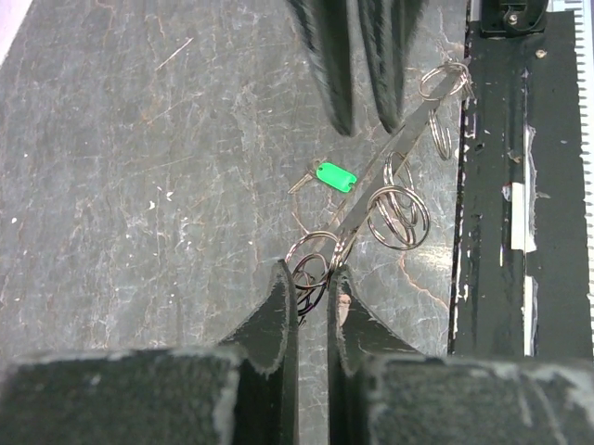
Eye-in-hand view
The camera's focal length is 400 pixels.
For this photo, is pixel 238,108 or pixel 518,117 closer to the camera?
=> Pixel 518,117
Pixel 19,342 — depth?
=> 47.7 cm
Report the depth value at pixel 202,188.
=> 48.4 cm
What's the distance between pixel 518,117 and pixel 19,342?
=> 61.1 cm
